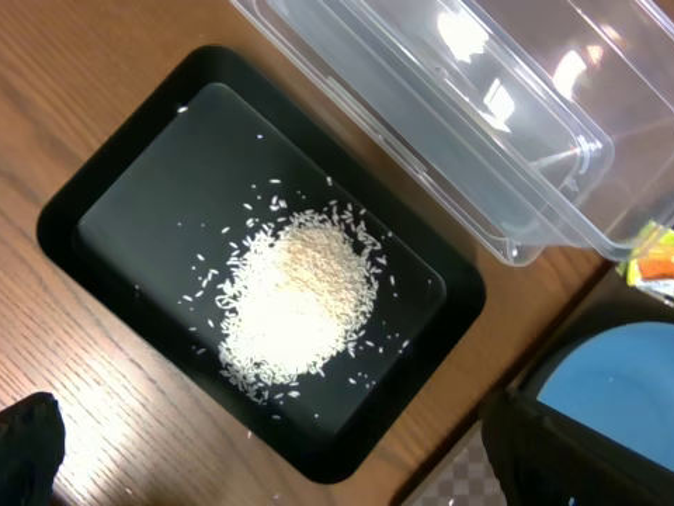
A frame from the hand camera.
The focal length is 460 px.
Question: For this frame, decide whether the end effector is aligned with the black tray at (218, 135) to within 5 cm.
Answer: Yes.

Question: How far is the black tray in front of your fingers, counting only the gripper's forward direction, in centimeters?
Answer: 28.2 cm.

